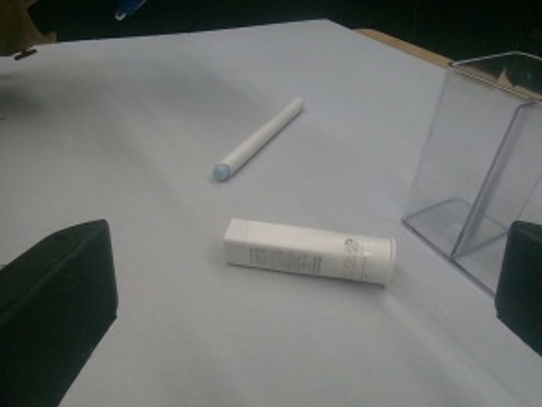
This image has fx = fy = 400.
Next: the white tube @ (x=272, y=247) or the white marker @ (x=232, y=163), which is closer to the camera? The white tube
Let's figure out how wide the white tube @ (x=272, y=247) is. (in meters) 0.022 m
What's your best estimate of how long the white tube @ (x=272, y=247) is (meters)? 0.086 m
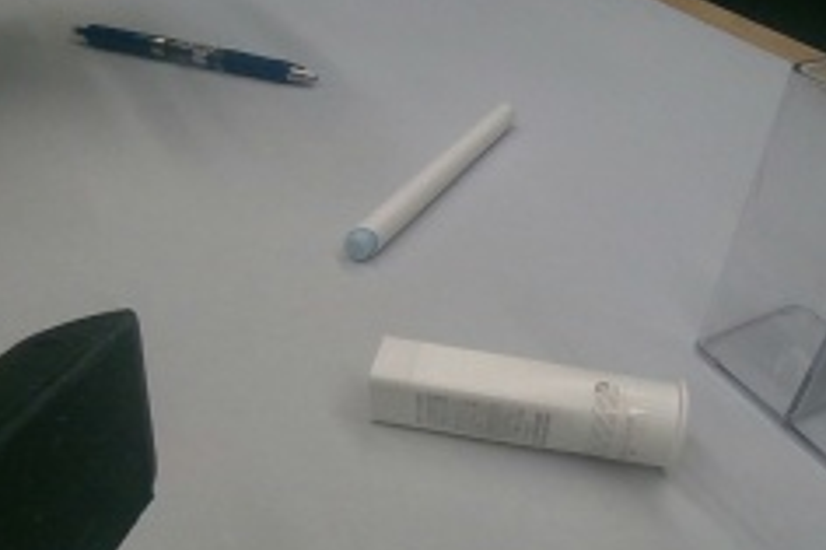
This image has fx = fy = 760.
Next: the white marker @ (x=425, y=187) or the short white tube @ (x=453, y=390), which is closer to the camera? The short white tube
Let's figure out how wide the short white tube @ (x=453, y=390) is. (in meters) 0.023 m
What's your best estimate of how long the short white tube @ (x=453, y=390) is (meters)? 0.086 m
